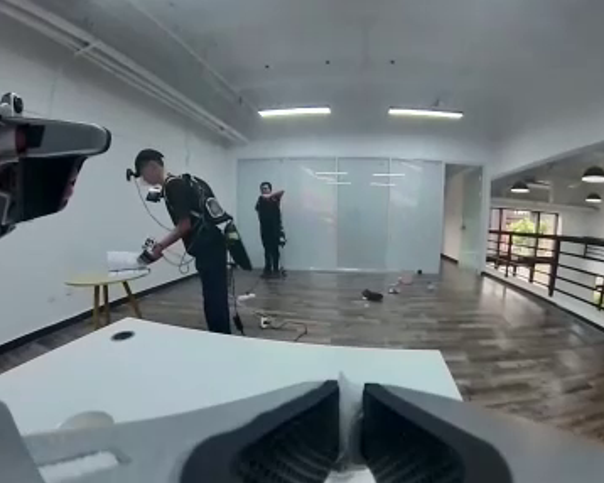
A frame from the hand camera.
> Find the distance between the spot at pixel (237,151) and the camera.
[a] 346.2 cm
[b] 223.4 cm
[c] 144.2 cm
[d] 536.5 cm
d
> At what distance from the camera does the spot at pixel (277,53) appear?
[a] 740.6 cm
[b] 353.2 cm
b
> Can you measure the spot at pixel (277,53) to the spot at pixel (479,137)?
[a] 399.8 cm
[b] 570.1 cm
a
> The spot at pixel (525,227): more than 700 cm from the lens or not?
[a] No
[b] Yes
a
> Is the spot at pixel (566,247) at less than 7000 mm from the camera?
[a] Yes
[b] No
a
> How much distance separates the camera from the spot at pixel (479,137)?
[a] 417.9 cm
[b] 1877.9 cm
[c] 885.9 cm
a
